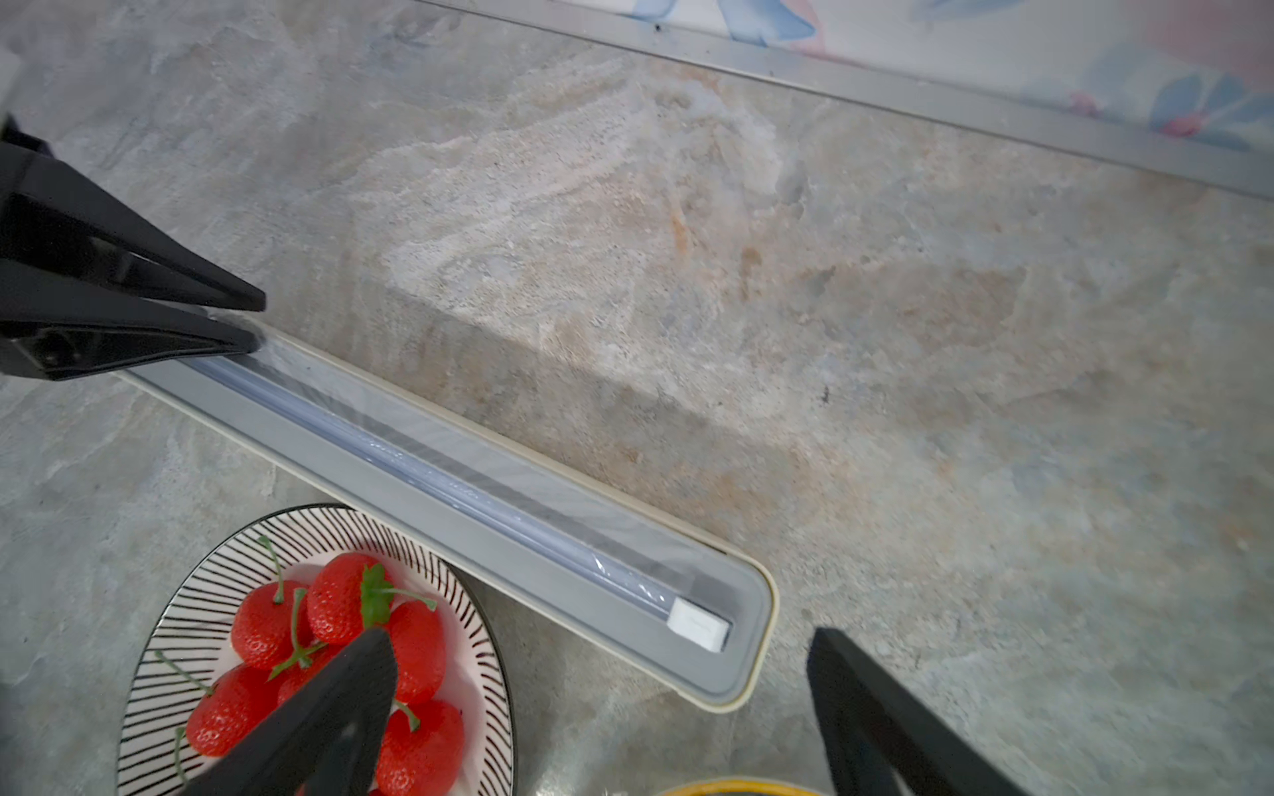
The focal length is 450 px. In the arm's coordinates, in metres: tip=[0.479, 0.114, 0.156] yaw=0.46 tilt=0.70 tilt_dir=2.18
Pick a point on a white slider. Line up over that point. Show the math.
White slider: at (699, 623)
Going straight down, the gripper lands at: (637, 588)
Offset right in the picture ≈ 0.023 m
Offset up in the picture ≈ -0.009 m
Picture right, in the arm's axes = (cos(yaw), sin(yaw)) = (cos(0.46), sin(0.46)) = (0.896, 0.444)
Picture up, in the arm's axes = (-sin(yaw), cos(yaw)) = (-0.444, 0.896)
Move = offset right × picture right + offset up × picture up = 0.023 × (0.896, 0.444) + (-0.009) × (-0.444, 0.896) = (0.025, 0.002) m
Goal = tip + move = (0.479, 0.114) + (0.025, 0.002) = (0.504, 0.116) m
Distance to move = √(0.025² + 0.002²) = 0.025 m
Lined up to begin with (within 0.02 m)? 0.025 ≥ 0.02, so no
